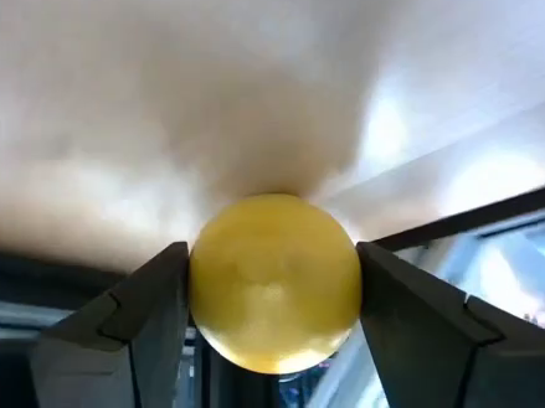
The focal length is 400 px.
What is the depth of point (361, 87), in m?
0.075
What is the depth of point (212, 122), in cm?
8.1
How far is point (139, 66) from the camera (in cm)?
6.7
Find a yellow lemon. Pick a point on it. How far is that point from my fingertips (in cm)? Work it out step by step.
Where the fingertips would meet: at (260, 258), depth ~ 11.0 cm
Yellow lemon: at (276, 280), depth ~ 8.4 cm
Ahead = object depth - fingertip depth = 8.4 - 11.0 = -2.6 cm
Right of the fingertips ~ 0.1 cm
Down from the fingertips ~ 0.0 cm
Total distance = sqrt(ahead**2 + right**2 + down**2) = sqrt((-2.6)**2 + 0.1**2 + 0.0**2) = 2.6 cm
